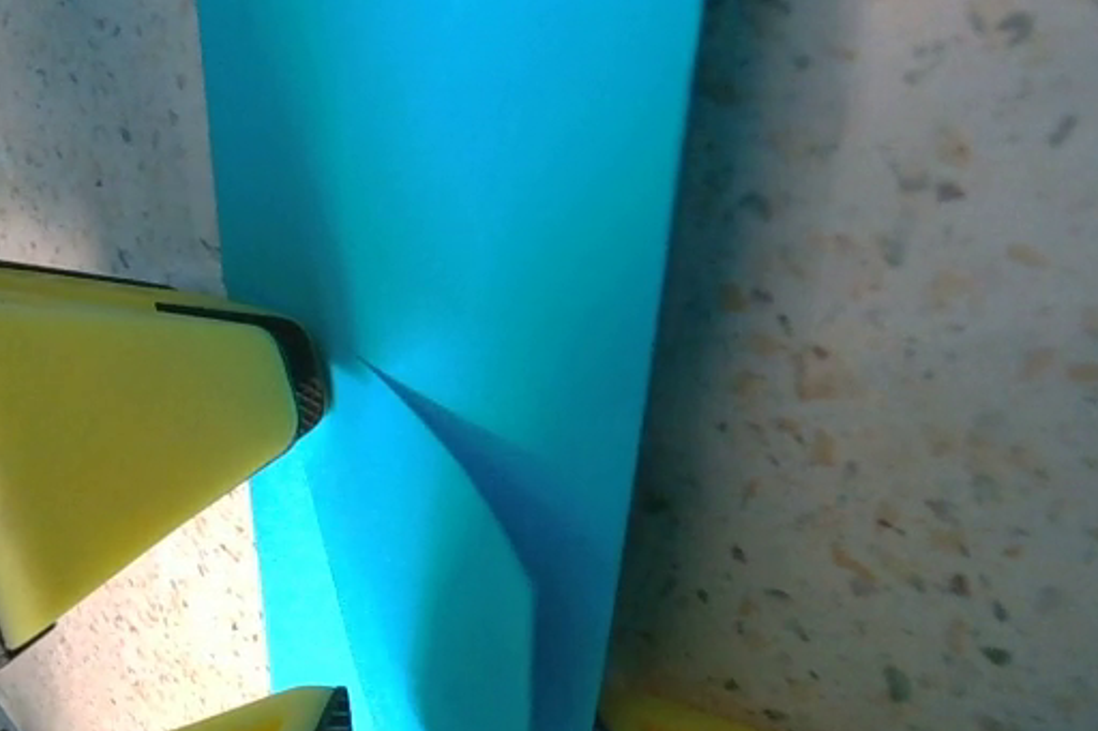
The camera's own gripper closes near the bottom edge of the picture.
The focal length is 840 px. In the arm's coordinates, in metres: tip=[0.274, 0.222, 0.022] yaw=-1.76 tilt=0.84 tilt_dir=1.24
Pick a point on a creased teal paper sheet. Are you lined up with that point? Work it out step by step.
Creased teal paper sheet: at (449, 76)
Spot straight below the gripper: (525, 684)
Offset right in the picture ≈ -0.013 m
Offset up in the picture ≈ 0.068 m
Picture right, in the arm's axes = (cos(yaw), sin(yaw)) = (cos(-1.76), sin(-1.76)) = (-0.188, -0.982)
Picture up, in the arm's axes = (-sin(yaw), cos(yaw)) = (0.982, -0.188)
Move = offset right × picture right + offset up × picture up = -0.013 × (-0.188, -0.982) + 0.068 × (0.982, -0.188) = (0.069, 0.000) m
Target = tip + move = (0.274, 0.222) + (0.069, 0.000) = (0.343, 0.222) m
Distance to move = √(0.069² + 0.000²) = 0.069 m
Lined up (within 0.02 m)? 0.069 ≥ 0.02, so no
